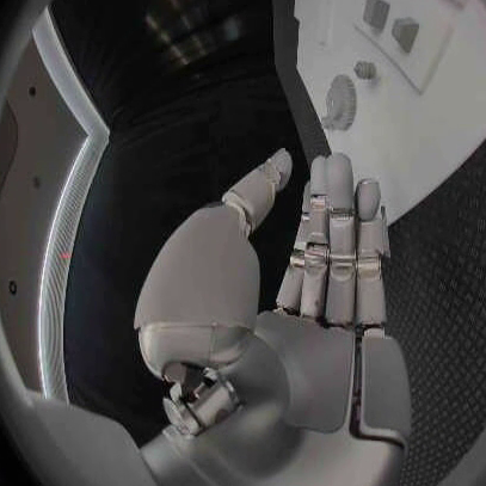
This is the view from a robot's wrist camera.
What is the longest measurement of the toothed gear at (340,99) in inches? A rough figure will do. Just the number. 2
